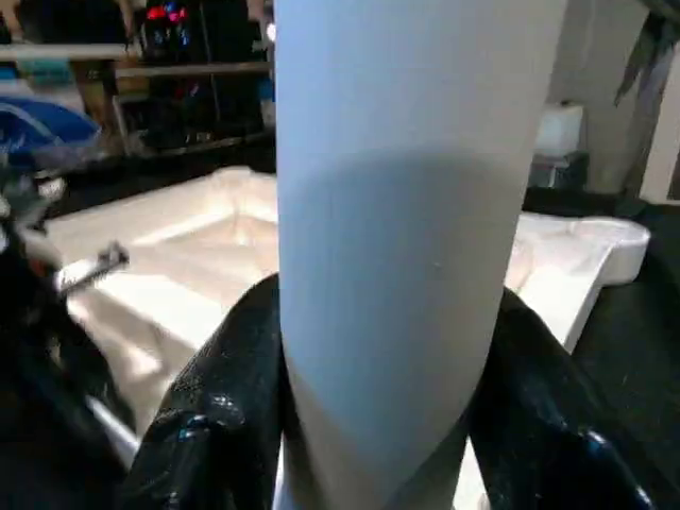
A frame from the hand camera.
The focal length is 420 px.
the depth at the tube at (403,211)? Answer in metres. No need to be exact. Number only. 0.05
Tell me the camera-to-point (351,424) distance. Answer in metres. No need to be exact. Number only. 0.07
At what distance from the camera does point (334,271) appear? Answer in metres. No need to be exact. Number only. 0.06
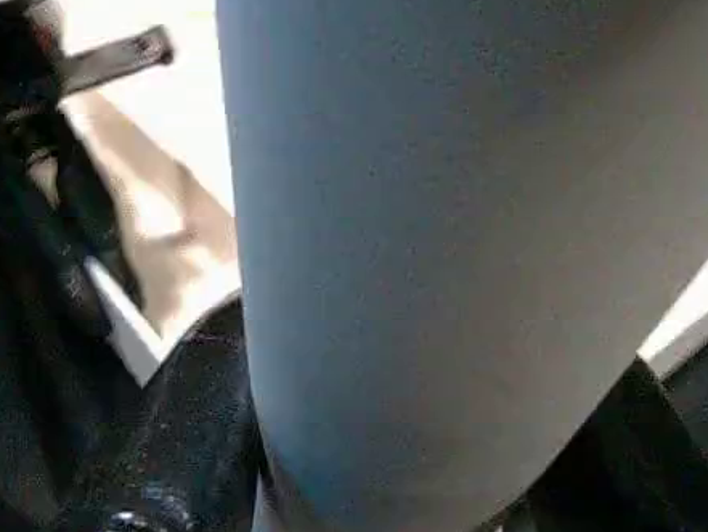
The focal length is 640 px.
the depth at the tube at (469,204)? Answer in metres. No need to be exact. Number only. 0.05
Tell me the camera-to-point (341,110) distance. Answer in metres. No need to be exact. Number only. 0.05
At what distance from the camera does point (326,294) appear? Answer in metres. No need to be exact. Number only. 0.06
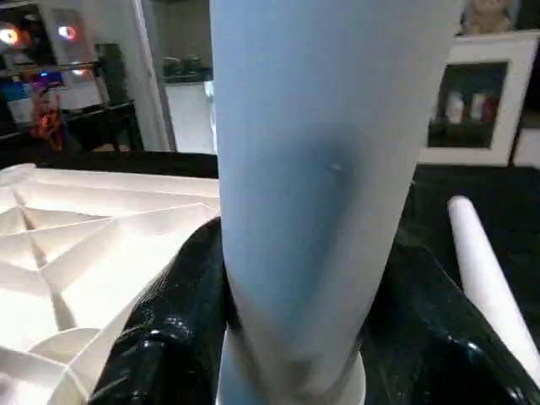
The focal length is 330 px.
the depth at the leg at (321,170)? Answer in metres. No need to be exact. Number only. 0.05
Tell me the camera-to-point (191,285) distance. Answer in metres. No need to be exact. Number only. 0.06
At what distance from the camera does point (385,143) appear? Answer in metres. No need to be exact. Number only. 0.05
